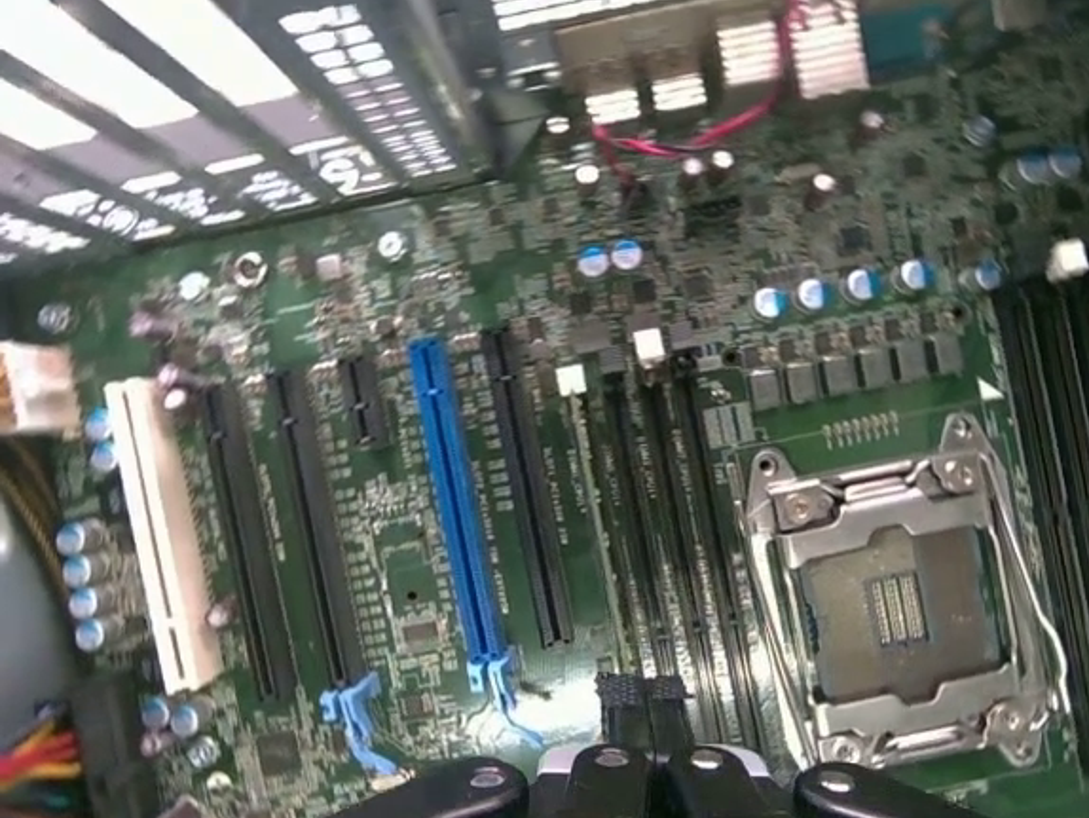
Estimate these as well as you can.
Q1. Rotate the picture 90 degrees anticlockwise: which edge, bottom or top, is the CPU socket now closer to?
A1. top

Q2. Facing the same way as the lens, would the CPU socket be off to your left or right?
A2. right

